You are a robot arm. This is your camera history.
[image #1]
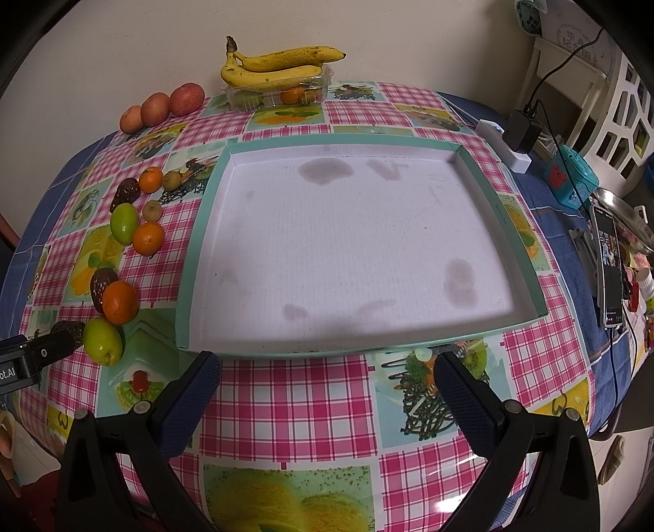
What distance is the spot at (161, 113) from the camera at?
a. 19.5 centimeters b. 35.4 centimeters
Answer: b
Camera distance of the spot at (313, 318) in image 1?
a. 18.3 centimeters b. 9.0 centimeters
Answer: a
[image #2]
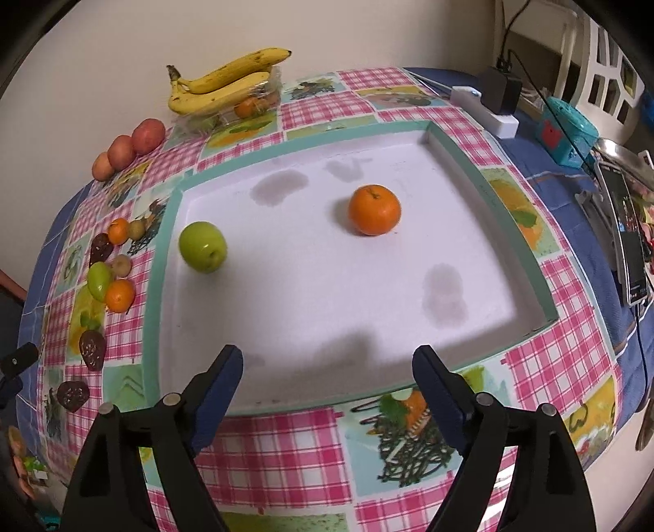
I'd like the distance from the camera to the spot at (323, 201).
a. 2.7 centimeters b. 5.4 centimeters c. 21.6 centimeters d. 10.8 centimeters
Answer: c
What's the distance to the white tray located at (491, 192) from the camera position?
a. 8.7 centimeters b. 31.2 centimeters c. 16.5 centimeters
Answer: c
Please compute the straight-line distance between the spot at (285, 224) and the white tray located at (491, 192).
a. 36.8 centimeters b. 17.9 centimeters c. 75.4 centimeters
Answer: b
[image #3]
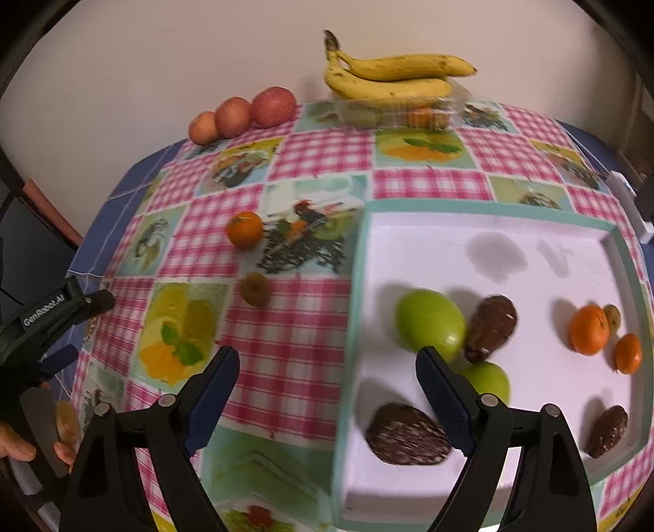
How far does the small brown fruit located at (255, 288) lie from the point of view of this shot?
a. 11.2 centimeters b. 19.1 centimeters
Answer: b
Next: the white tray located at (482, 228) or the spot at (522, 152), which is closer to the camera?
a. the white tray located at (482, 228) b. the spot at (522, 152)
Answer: a
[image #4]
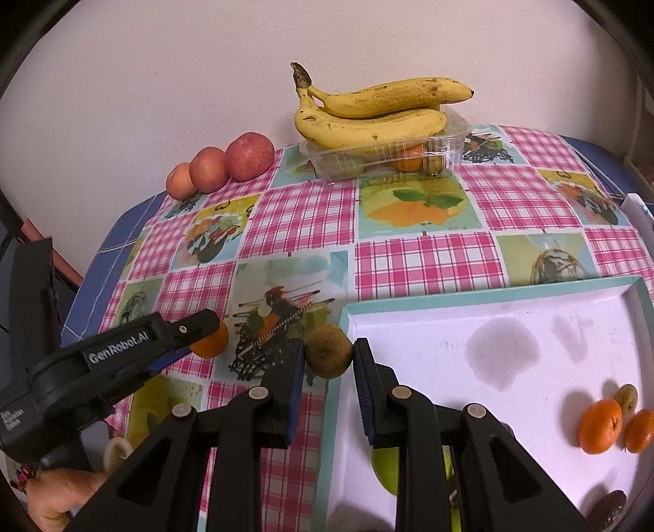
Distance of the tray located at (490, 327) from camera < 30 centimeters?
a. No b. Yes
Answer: b
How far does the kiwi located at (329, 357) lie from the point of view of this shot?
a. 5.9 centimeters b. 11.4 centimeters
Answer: b
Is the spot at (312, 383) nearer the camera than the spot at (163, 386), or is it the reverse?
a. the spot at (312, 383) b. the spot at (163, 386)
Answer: a
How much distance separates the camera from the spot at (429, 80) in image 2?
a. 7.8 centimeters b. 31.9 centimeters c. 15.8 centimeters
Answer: b
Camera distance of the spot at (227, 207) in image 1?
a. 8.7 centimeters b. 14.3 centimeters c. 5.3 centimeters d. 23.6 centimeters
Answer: d
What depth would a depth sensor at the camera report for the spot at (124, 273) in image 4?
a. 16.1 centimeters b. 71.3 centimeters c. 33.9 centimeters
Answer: c
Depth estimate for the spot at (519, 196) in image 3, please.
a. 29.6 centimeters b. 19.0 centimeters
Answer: b
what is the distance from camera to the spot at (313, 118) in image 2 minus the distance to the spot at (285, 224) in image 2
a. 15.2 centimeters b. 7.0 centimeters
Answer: b
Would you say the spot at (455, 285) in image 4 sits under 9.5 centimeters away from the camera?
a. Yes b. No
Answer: b
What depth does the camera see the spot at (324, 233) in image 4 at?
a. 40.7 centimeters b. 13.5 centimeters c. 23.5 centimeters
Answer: c
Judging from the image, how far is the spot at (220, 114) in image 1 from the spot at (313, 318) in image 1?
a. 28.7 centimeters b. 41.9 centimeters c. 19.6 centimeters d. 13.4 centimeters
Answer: b
